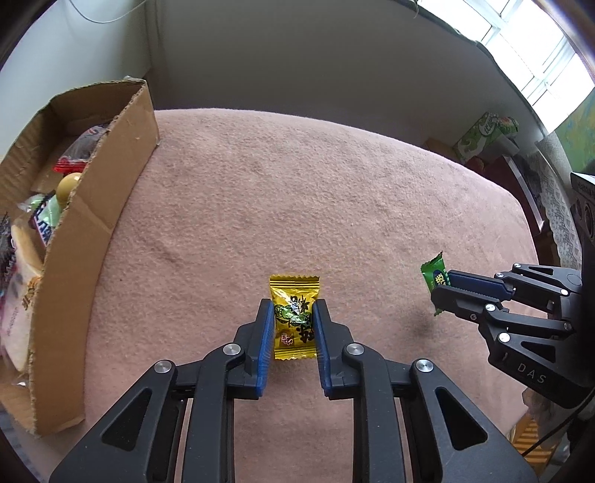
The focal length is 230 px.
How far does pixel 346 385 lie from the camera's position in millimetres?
65

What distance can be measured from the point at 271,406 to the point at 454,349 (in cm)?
16.3

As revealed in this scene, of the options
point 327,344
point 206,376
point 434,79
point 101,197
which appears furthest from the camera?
point 434,79

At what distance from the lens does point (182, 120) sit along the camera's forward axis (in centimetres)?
17.5

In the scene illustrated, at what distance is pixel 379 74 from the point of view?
47.0 cm

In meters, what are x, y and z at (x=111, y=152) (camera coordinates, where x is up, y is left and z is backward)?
(0.058, 0.112, -0.098)

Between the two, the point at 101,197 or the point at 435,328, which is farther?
the point at 435,328

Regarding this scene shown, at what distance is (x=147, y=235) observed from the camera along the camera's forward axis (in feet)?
0.447

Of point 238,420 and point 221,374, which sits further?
point 238,420

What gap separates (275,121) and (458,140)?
88.6 centimetres

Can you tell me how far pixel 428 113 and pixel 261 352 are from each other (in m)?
0.848

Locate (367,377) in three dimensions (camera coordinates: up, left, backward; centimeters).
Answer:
(-4.1, -2.4, -6.2)

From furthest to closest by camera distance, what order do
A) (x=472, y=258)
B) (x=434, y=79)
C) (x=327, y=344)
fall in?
(x=434, y=79), (x=472, y=258), (x=327, y=344)

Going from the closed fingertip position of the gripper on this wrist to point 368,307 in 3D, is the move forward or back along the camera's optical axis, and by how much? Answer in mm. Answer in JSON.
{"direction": "forward", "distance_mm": 21}

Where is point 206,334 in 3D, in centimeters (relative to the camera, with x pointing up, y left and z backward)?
(-5.3, 5.3, -12.5)

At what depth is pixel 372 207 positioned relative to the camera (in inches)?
7.18

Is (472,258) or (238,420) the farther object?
(472,258)

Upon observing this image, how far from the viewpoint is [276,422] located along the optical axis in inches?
4.39

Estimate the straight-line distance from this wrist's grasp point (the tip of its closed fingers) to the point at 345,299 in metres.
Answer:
0.041

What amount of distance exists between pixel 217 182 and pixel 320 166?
86 millimetres

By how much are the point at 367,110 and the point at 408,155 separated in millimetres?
521

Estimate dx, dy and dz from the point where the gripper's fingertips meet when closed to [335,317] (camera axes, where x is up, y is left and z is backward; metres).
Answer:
(-0.011, -0.029, -0.015)

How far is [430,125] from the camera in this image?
0.625 m

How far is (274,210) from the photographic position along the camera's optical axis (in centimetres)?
16.2

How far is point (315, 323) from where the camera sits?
101mm

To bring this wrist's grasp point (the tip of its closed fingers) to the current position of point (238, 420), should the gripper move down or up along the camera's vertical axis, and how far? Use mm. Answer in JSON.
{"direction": "down", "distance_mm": 71}

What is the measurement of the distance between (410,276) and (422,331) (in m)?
0.046
